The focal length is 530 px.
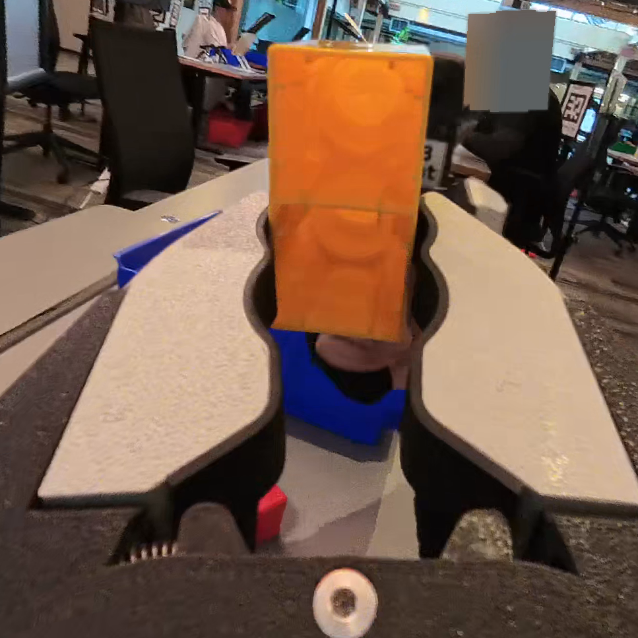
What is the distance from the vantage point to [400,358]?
282 millimetres

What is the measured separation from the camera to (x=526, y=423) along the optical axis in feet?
0.240

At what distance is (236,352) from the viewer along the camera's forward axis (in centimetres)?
8.4

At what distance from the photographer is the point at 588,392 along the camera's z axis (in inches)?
3.02

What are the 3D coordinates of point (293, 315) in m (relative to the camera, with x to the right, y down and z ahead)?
(-0.005, -0.002, 0.126)

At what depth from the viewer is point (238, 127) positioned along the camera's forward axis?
4593 millimetres

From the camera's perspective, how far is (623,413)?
7.4 cm

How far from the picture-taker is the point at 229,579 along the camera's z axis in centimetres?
5.7

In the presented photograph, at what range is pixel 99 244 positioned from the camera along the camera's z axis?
2.451 ft

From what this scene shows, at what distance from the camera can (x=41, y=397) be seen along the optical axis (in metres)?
0.079
